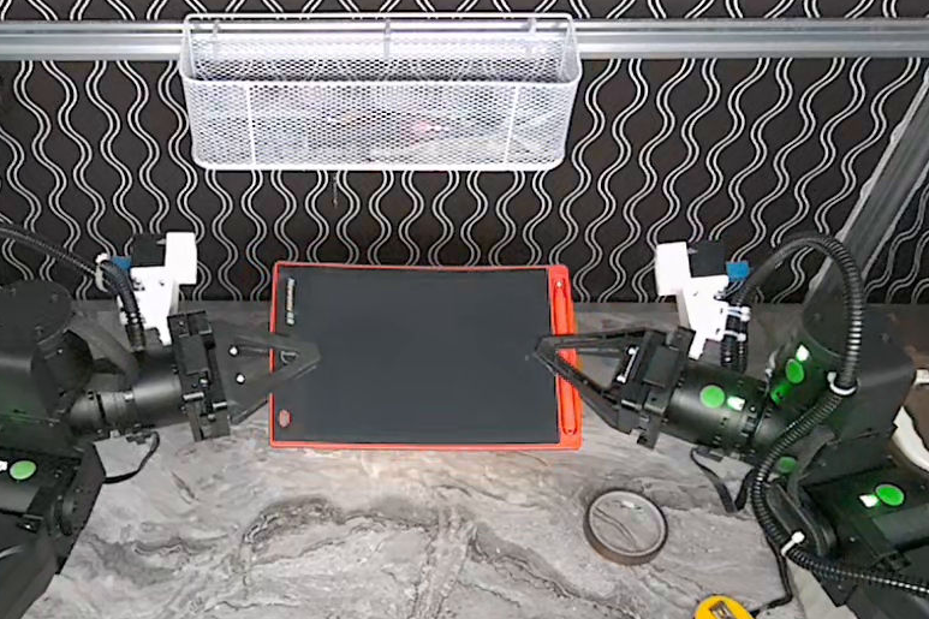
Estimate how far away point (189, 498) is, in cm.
103.7
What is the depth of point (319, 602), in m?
0.96
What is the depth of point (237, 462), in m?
1.07
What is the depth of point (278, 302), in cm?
66.4
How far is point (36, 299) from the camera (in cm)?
55.1
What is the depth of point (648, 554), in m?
0.98
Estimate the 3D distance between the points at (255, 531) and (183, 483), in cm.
11.0
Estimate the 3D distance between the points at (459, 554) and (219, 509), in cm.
27.8
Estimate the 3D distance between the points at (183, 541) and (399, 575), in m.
0.24
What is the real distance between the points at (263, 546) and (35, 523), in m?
0.48
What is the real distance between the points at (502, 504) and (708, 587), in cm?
23.6
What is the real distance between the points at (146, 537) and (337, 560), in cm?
21.7
